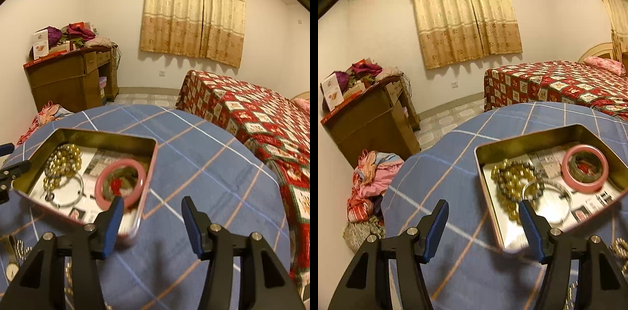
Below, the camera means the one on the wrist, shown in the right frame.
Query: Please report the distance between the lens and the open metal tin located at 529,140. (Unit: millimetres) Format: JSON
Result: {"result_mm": 222}
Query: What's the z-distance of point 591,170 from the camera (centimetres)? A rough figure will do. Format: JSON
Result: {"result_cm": 17}
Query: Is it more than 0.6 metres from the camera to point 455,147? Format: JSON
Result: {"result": false}
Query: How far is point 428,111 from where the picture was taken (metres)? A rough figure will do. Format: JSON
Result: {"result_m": 2.11}
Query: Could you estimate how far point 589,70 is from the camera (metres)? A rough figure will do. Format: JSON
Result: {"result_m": 0.99}
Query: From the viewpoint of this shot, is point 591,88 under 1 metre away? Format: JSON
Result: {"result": true}
